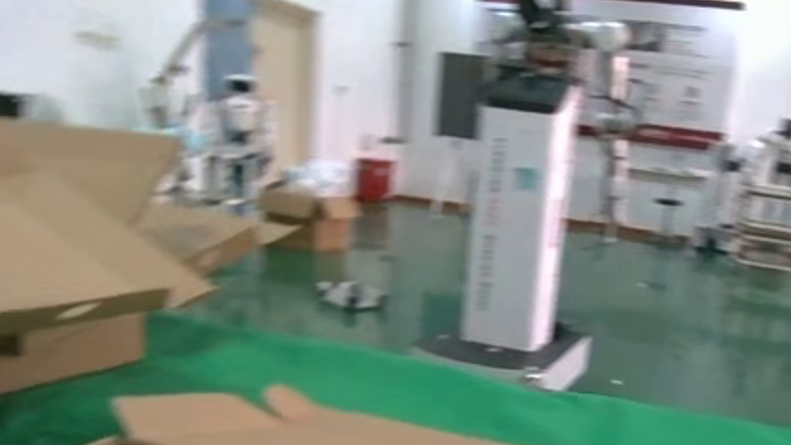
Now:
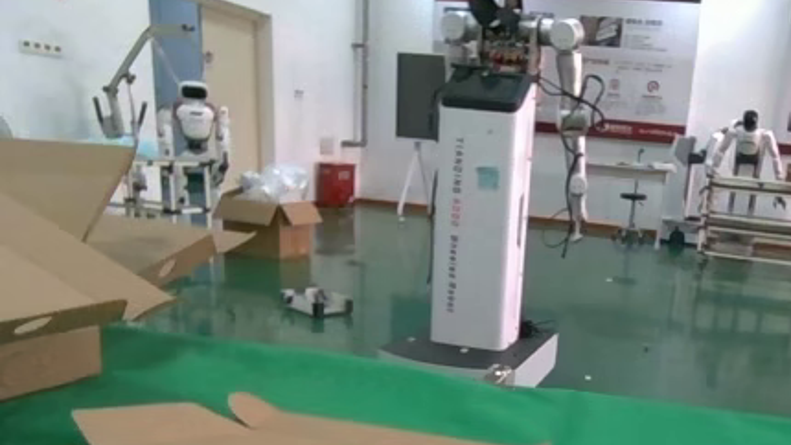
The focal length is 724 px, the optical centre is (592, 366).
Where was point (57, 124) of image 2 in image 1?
[108, 113]
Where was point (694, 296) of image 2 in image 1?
[727, 304]
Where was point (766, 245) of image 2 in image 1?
out of view
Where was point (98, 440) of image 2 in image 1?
[137, 428]
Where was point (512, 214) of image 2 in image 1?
[548, 215]
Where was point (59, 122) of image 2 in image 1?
[110, 111]
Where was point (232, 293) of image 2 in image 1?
[269, 284]
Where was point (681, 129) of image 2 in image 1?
[720, 136]
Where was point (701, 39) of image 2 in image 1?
[743, 46]
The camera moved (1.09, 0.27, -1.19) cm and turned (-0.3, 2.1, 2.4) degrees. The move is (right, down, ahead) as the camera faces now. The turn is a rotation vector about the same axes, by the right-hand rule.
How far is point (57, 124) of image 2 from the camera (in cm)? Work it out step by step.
In image 1: (108, 113)
Lens distortion: too large to triangulate
Depth by eye: about 457.2 cm
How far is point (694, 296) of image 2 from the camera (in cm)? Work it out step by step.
In image 1: (727, 304)
Lens distortion: small
With the camera's turn undone = (727, 304) rotated by (0.3, -2.1, -2.4) degrees = (697, 296)
Parallax in x = 697 - 694 = 3 px, too small to triangulate
Depth by eye: about 504.3 cm
